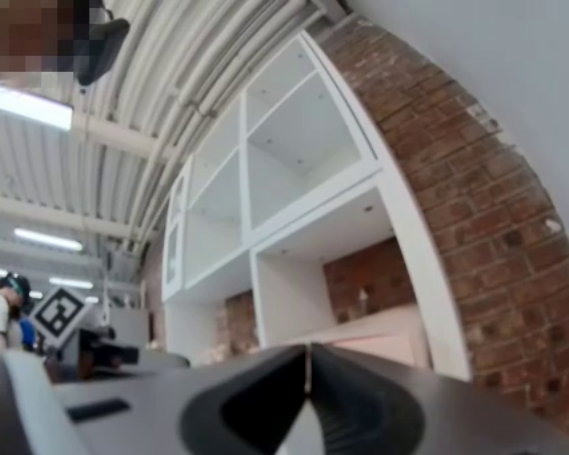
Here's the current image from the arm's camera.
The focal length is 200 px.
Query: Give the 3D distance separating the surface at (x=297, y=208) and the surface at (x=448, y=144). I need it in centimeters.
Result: 47.1 cm
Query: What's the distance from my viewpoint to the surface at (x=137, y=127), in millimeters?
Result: 1738 mm
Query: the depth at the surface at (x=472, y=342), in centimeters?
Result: 28.2 cm
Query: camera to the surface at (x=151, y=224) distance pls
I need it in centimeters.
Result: 241.1 cm
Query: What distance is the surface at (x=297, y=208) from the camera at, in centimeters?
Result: 32.2 cm
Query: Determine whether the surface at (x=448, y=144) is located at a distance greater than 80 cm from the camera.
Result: no
